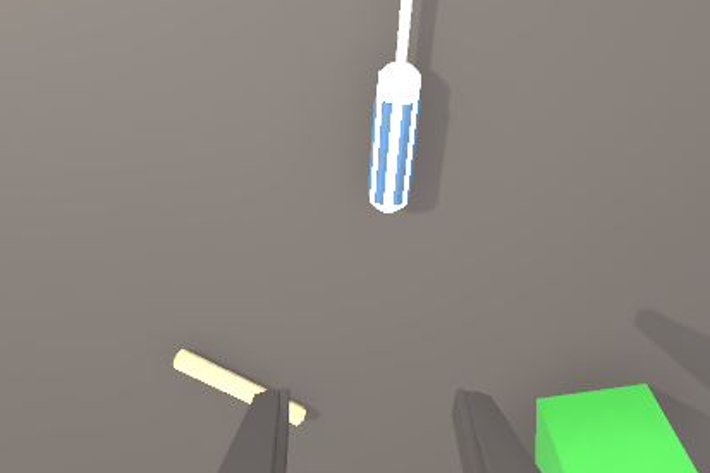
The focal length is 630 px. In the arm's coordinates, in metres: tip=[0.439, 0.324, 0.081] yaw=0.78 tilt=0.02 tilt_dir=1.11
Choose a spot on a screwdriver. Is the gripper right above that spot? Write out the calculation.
Screwdriver: at (396, 105)
Spot straight below the gripper: (345, 133)
Gap right in the image ≈ 0.014 m
Gap up in the image ≈ 0.016 m
Image right, in the arm's axes = (cos(yaw), sin(yaw)) = (cos(0.78), sin(0.78)) = (0.711, 0.703)
Image up, in the arm's axes = (-sin(yaw), cos(yaw)) = (-0.703, 0.711)
Move = gap right × image right + gap up × image up = 0.014 × (0.711, 0.703) + 0.016 × (-0.703, 0.711) = (-0.001, 0.021) m
New position = tip + move = (0.439, 0.324) + (-0.001, 0.021) = (0.438, 0.345) m
Distance to move = √((-0.001)² + 0.021²) = 0.021 m
Lined up (within 0.02 m)? 0.021 ≥ 0.02, so no
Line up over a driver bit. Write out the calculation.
Driver bit: at (227, 380)
Spot straight below the gripper: (345, 133)
Gap right in the image ≈ -0.048 m
Gap up in the image ≈ -0.116 m
Image right, in the arm's axes = (cos(yaw), sin(yaw)) = (cos(0.78), sin(0.78)) = (0.711, 0.703)
Image up, in the arm's axes = (-sin(yaw), cos(yaw)) = (-0.703, 0.711)
Move = gap right × image right + gap up × image up = -0.048 × (0.711, 0.703) + (-0.116) × (-0.703, 0.711) = (0.047, -0.116) m
New position = tip + move = (0.439, 0.324) + (0.047, -0.116) = (0.486, 0.208) m
Distance to move = √(0.047² + (-0.116)²) = 0.125 m
Lined up to begin with (within 0.02 m)? 0.125 ≥ 0.02, so no
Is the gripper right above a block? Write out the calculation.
Block: at (616, 468)
Spot straight below the gripper: (345, 133)
Gap right in the image ≈ 0.117 m
Gap up in the image ≈ -0.132 m
Image right, in the arm's axes = (cos(yaw), sin(yaw)) = (cos(0.78), sin(0.78)) = (0.711, 0.703)
Image up, in the arm's axes = (-sin(yaw), cos(yaw)) = (-0.703, 0.711)
Move = gap right × image right + gap up × image up = 0.117 × (0.711, 0.703) + (-0.132) × (-0.703, 0.711) = (0.176, -0.012) m
New position = tip + move = (0.439, 0.324) + (0.176, -0.012) = (0.615, 0.312) m
Distance to move = √(0.176² + (-0.012)²) = 0.176 m
Lined up (within 0.02 m)? 0.176 ≥ 0.02, so no
